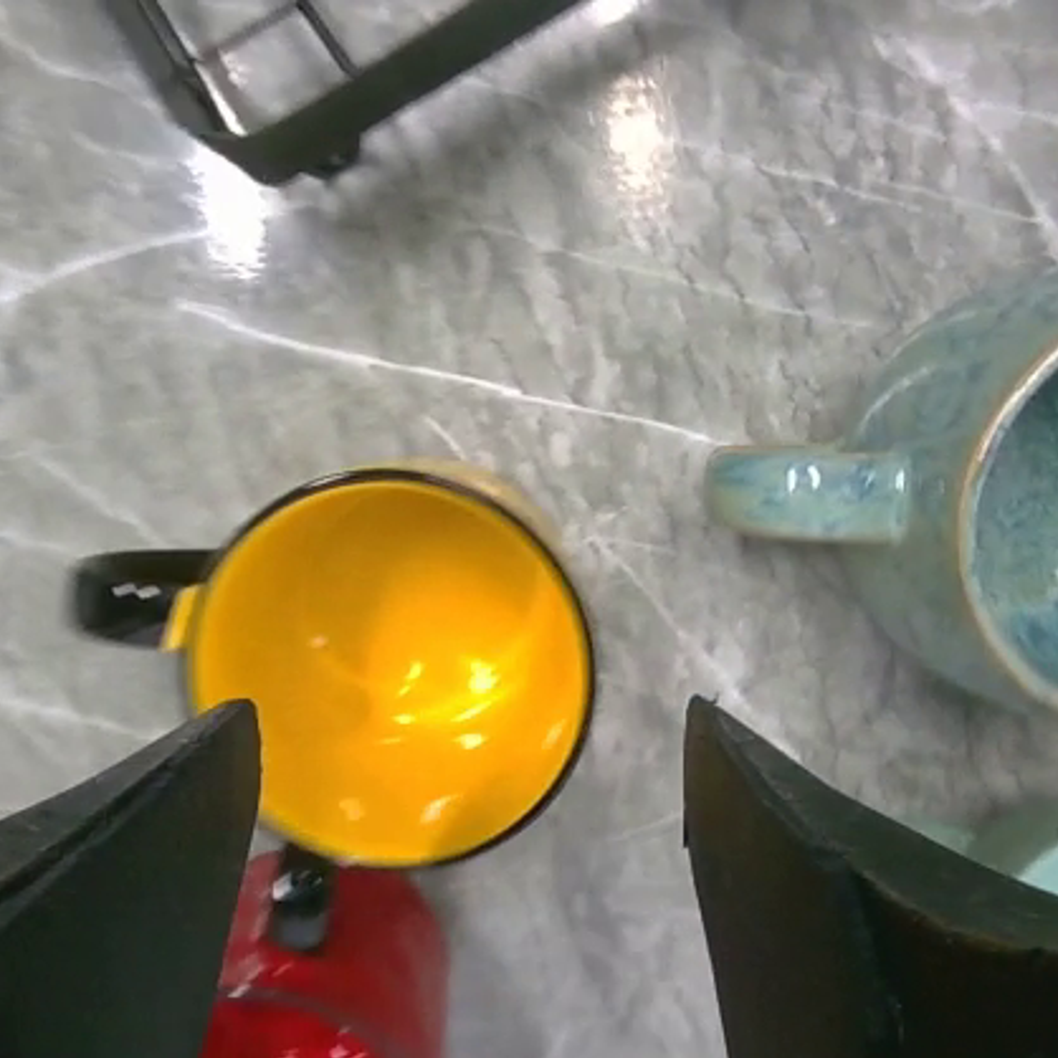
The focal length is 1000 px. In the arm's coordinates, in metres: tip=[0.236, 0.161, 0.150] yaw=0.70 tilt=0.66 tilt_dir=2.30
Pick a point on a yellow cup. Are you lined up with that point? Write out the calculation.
Yellow cup: pixel (393, 613)
Going straight down, the gripper lands at: (497, 570)
Gap right in the image ≈ -0.031 m
Gap up in the image ≈ -0.015 m
Image right, in the arm's axes = (cos(yaw), sin(yaw)) = (cos(0.70), sin(0.70)) = (0.765, 0.644)
Image up, in the arm's axes = (-sin(yaw), cos(yaw)) = (-0.644, 0.765)
Move = gap right · image right + gap up · image up = -0.031 · (0.765, 0.644) + (-0.015) · (-0.644, 0.765) = (-0.014, -0.031) m
Target = tip + move = (0.236, 0.161) + (-0.014, -0.031) = (0.222, 0.130) m
Length of the move = √((-0.014)² + (-0.031)²) = 0.034 m
Lined up (within 0.02 m)? 0.034 ≥ 0.02, so no
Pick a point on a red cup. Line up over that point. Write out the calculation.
Red cup: pixel (320, 1056)
Going straight down, the gripper lands at: (497, 570)
Gap right in the image ≈ -0.044 m
Gap up in the image ≈ -0.116 m
Image right, in the arm's axes = (cos(yaw), sin(yaw)) = (cos(0.70), sin(0.70)) = (0.765, 0.644)
Image up, in the arm's axes = (-sin(yaw), cos(yaw)) = (-0.644, 0.765)
Move = gap right · image right + gap up · image up = -0.044 · (0.765, 0.644) + (-0.116) · (-0.644, 0.765) = (0.041, -0.117) m
Target = tip + move = (0.236, 0.161) + (0.041, -0.117) = (0.277, 0.044) m
Length of the move = √(0.041² + (-0.117)²) = 0.124 m
Lined up already (within 0.02 m)? 0.124 ≥ 0.02, so no
